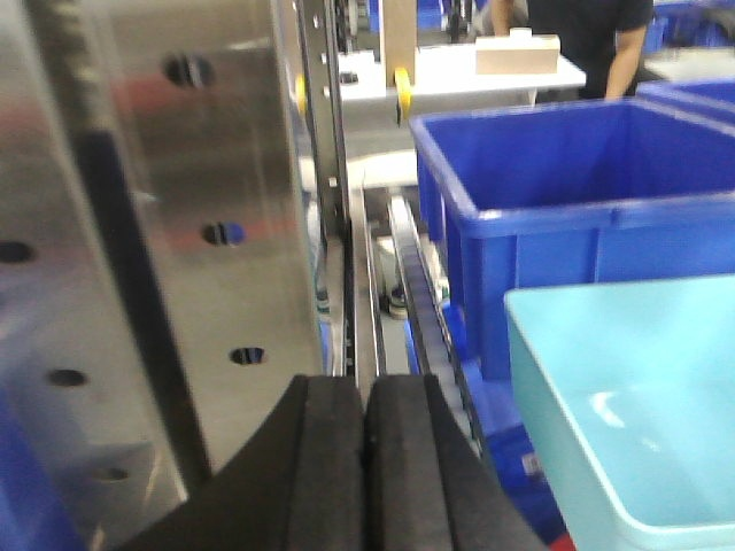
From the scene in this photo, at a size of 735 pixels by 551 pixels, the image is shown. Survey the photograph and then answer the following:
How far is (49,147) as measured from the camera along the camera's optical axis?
0.185 metres

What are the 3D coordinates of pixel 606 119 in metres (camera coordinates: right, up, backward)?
(0.360, 0.185, -0.813)

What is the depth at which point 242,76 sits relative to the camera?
6.73 inches

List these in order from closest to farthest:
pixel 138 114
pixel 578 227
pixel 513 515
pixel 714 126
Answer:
pixel 513 515, pixel 138 114, pixel 578 227, pixel 714 126

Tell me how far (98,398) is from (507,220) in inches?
12.24

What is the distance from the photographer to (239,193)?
0.190 metres

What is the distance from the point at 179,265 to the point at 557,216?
1.024ft

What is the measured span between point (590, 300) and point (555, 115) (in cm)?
42.1

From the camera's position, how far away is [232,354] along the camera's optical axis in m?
0.218

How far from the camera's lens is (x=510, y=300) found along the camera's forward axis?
463mm

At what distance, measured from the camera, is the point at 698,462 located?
44.1 cm

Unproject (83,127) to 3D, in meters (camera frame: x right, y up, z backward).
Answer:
(-0.090, 0.041, -0.190)

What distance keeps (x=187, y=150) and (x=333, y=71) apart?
66.7 centimetres

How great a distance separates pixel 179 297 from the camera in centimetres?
20.7

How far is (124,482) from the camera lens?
0.244m

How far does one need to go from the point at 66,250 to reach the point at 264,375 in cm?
8.5

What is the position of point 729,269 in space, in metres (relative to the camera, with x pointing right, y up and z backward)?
(0.299, -0.016, -0.454)

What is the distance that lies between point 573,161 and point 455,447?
81.4 cm

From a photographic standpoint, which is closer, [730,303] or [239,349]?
[239,349]

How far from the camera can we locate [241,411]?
22.9cm

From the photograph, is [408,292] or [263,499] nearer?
[263,499]

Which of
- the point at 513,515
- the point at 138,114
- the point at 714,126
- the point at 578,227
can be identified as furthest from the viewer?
the point at 714,126
